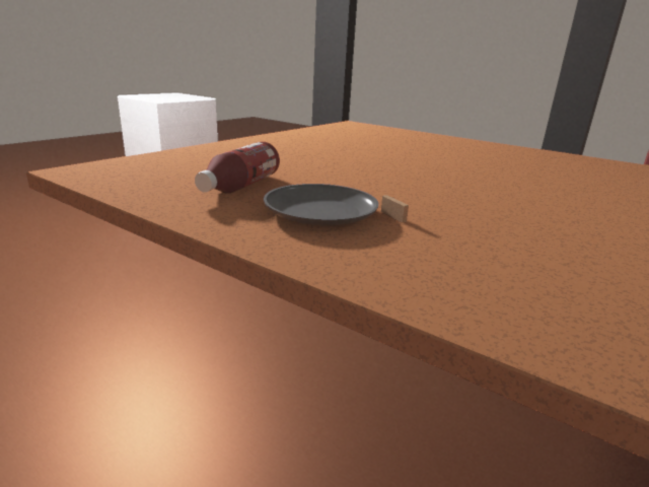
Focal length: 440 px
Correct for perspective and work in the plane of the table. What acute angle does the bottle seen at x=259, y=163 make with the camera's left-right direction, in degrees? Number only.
68

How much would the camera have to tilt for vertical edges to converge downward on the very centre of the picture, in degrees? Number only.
66

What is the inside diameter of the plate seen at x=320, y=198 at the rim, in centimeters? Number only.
15.8

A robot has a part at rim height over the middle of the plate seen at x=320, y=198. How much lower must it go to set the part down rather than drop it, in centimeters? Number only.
1.7

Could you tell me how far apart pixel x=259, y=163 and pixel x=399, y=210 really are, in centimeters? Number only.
25.5

